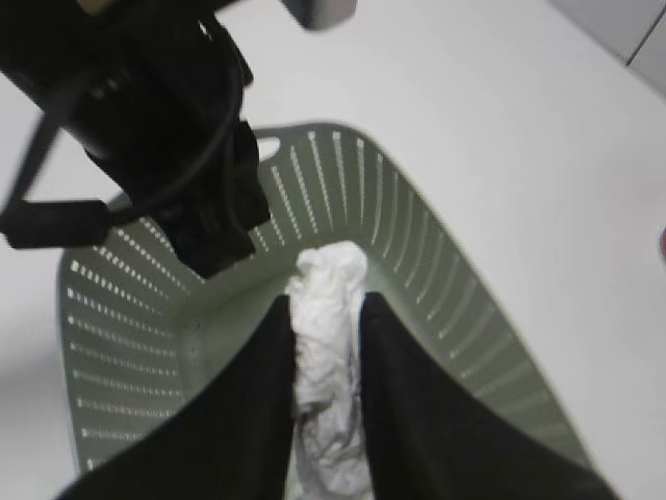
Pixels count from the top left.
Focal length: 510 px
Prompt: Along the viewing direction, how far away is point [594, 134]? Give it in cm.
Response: About 37.4 cm.

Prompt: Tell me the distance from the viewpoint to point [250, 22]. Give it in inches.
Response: It's 18.0 in away.

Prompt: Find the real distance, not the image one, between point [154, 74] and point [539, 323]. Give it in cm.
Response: Close to 26.8 cm.

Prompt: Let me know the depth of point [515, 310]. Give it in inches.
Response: 12.7 in or so.

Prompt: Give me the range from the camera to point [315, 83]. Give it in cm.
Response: It's about 42.1 cm away.

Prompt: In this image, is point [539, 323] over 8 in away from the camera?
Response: Yes.

